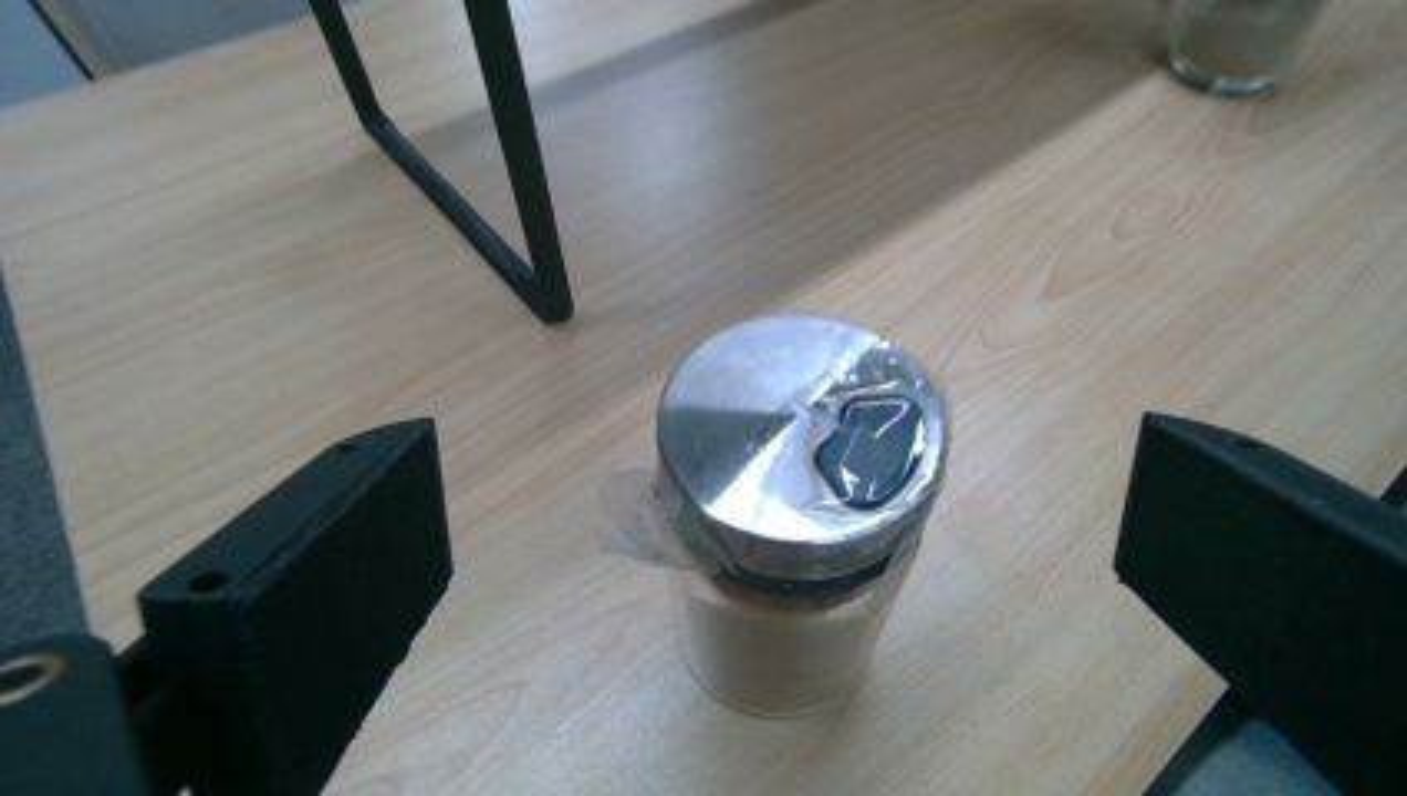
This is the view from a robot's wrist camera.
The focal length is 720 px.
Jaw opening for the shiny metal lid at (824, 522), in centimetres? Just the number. 6.8
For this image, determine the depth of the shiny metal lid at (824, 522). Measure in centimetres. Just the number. 16.5
